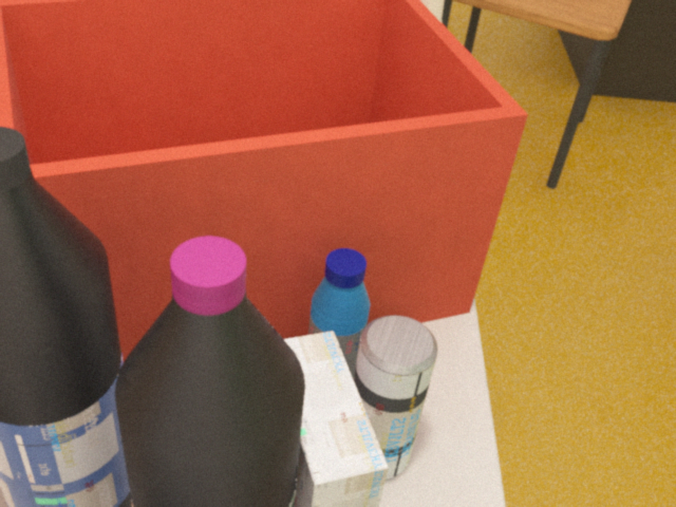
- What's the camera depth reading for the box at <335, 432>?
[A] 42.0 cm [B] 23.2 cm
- A
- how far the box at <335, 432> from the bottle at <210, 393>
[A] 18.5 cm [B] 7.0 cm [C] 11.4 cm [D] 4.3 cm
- C
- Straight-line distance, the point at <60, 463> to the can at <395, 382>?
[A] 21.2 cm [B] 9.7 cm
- A
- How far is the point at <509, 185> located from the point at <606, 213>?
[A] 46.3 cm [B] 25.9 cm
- B
